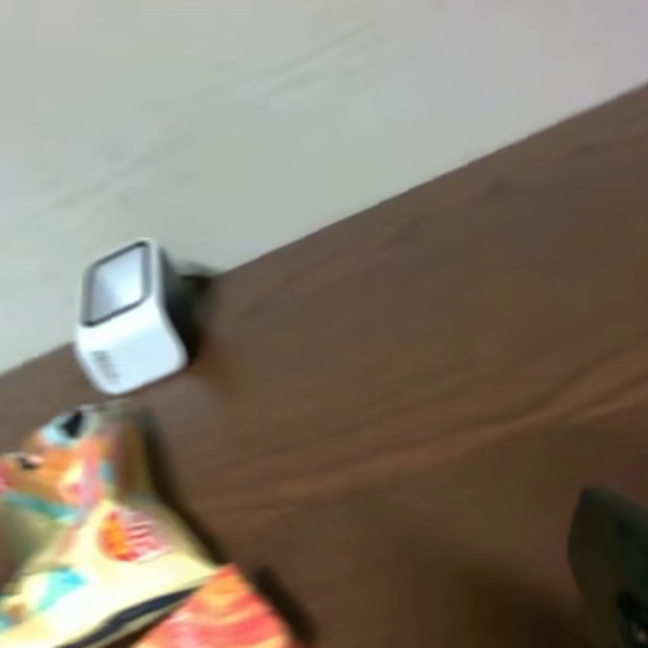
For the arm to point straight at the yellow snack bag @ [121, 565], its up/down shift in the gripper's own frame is 15.9 cm down.
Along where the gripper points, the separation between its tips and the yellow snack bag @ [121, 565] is 15.1 cm.
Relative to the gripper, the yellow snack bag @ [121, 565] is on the left.
